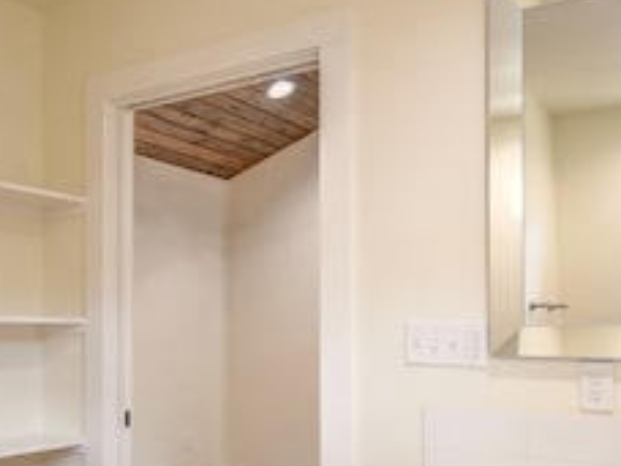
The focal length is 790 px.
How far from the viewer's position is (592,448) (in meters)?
1.91

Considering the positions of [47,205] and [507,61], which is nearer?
[507,61]

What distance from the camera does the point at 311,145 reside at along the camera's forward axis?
596 cm

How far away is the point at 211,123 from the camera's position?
5.12 meters

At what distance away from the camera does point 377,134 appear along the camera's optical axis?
2252 millimetres

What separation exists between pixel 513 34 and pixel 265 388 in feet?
13.9

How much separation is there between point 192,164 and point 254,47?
3.40m

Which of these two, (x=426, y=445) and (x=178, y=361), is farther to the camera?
(x=178, y=361)

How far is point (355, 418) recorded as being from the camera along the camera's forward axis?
2.17 m

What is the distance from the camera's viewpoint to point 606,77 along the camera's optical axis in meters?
2.06

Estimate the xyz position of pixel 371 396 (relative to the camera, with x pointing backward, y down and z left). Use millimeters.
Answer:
(-2168, 453, -155)

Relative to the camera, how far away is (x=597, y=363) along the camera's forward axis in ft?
6.42

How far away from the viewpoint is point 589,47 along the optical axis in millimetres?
2076

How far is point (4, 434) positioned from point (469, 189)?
1776 millimetres

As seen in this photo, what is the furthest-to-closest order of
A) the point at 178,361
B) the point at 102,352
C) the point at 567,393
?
the point at 178,361 → the point at 102,352 → the point at 567,393

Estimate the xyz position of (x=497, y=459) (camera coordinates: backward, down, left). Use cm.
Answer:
(-199, 57, -45)

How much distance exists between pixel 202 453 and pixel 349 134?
408cm

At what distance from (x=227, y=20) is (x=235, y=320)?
383 centimetres

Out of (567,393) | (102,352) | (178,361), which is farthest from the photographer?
(178,361)

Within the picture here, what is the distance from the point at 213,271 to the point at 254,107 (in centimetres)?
150

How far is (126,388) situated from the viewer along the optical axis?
2.72 m

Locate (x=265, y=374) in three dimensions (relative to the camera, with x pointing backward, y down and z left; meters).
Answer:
(-5.94, 1.09, 0.37)
